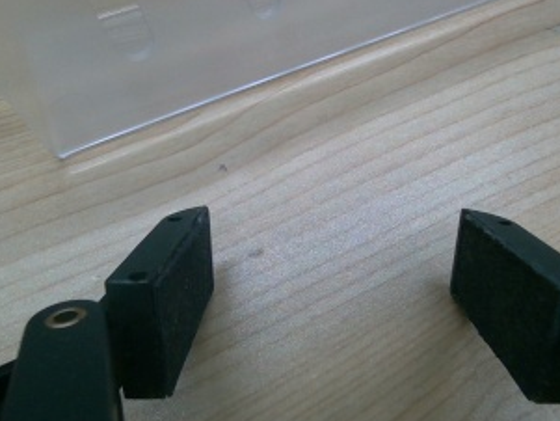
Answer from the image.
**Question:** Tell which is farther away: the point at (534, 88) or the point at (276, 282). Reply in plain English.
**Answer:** Comparing the point at (534, 88) with the point at (276, 282), the object at greater depth is the point at (534, 88).

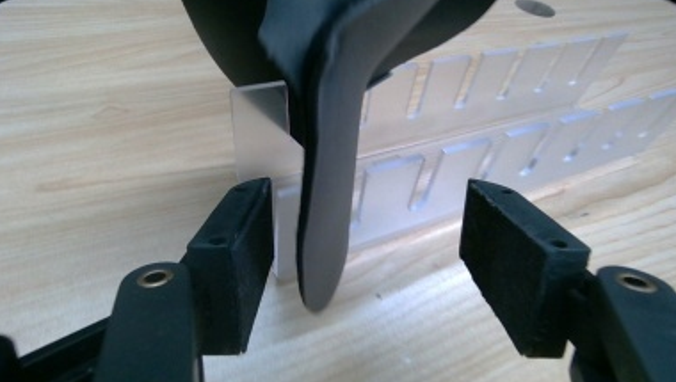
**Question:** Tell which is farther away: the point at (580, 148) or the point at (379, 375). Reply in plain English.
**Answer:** Comparing the point at (580, 148) with the point at (379, 375), the object at greater depth is the point at (580, 148).

